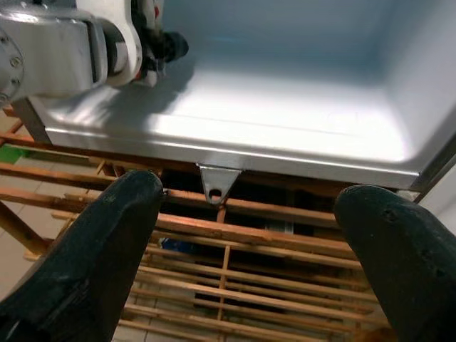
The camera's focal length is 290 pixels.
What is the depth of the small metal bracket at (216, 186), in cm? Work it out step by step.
Physical span ≈ 3.5 cm
Edge pixels: (214, 204), (219, 168)
Span in pixels = sqrt((219 - 214)^2 + (204 - 168)^2) = 36 px
Distance from the camera = focal length * physical span / span in pixels = 290 * 3.5 / 36 = 28.2 cm
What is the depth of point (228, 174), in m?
0.274
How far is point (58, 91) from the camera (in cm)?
19.2
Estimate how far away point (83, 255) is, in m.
0.058
